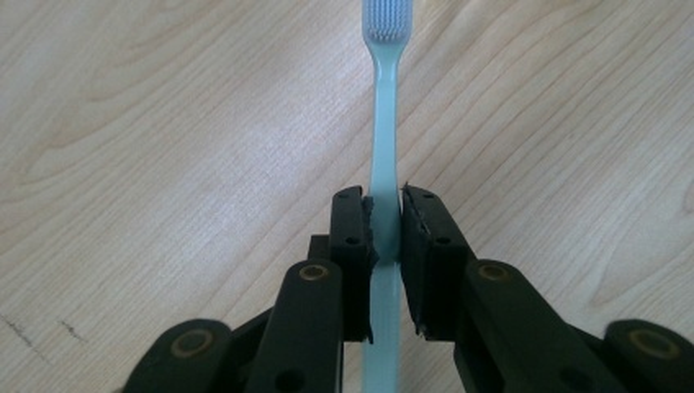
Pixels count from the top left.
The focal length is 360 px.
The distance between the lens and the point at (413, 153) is 16 cm.
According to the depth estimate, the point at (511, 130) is 16 cm from the camera.
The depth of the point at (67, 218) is 17 cm.
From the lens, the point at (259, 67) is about 16 cm away.
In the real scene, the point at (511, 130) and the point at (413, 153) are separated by 4 cm, point to point.
